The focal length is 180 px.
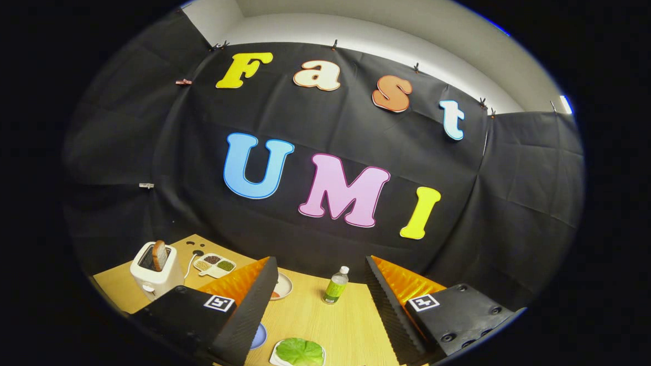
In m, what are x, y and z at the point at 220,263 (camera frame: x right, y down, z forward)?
(-0.448, 0.390, 0.606)

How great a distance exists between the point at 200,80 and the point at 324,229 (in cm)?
127.9

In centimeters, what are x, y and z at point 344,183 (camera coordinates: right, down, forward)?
(7.8, 0.1, 74.8)

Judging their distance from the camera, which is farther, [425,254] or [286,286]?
[425,254]

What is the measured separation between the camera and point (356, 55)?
0.730 m

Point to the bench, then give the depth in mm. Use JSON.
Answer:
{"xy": [326, 318], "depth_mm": 446}

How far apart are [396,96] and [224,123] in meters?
0.866

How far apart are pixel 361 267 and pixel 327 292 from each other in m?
0.289

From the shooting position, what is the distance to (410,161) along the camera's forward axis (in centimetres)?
73.9

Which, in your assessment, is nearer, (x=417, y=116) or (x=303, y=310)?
(x=303, y=310)

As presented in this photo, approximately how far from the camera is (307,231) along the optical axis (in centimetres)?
76.3

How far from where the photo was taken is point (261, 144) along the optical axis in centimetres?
76.3

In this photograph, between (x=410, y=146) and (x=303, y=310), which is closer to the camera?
(x=303, y=310)

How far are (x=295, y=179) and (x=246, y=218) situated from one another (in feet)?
1.027

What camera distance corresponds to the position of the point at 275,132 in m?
0.759

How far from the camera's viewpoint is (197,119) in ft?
2.541

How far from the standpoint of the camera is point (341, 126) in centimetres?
74.6

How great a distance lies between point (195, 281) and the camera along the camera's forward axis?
43.4 cm
